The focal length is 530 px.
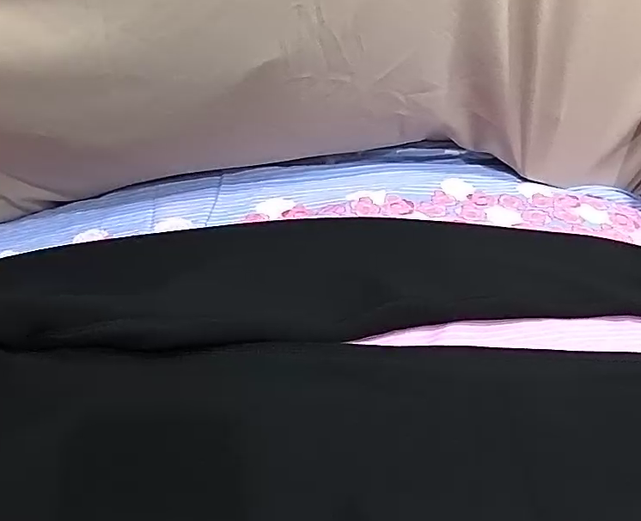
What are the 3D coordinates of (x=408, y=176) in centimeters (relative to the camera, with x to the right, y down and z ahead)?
(10.2, -10.1, 62.4)

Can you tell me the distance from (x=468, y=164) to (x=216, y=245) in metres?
0.345

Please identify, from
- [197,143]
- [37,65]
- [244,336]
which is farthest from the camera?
[197,143]

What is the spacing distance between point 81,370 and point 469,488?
25.3cm

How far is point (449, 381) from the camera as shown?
0.312 metres

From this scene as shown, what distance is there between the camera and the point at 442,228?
497mm

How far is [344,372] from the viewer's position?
320mm

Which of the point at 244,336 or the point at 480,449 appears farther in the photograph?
the point at 244,336

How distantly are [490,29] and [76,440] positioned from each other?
1.774 feet

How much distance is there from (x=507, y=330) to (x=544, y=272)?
0.312 ft

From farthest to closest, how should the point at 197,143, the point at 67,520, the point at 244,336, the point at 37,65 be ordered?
the point at 197,143 → the point at 37,65 → the point at 244,336 → the point at 67,520

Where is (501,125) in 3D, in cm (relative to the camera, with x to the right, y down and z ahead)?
(20.8, -16.8, 59.9)

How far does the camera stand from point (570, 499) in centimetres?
23.1

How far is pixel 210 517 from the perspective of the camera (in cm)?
22.8

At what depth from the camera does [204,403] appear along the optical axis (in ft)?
0.976

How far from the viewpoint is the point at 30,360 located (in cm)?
33.3

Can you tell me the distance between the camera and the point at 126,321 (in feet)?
1.151

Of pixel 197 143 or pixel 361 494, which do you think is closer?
pixel 361 494

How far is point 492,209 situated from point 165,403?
0.413 metres

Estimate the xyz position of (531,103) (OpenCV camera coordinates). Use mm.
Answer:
(234, -190, 566)

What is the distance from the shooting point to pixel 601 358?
330 mm

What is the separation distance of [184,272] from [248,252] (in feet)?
0.194

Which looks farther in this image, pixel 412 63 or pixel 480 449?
pixel 412 63
